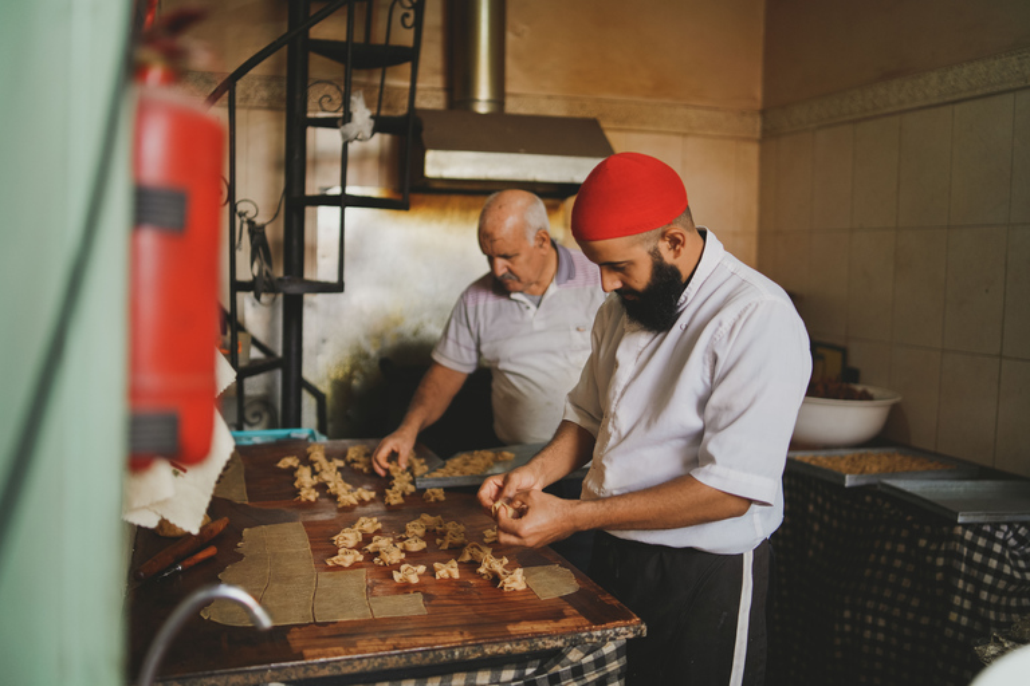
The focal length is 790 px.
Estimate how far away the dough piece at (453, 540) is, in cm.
186.6
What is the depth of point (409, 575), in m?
1.627
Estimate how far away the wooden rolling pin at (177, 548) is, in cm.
168.7
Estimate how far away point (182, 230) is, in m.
0.583
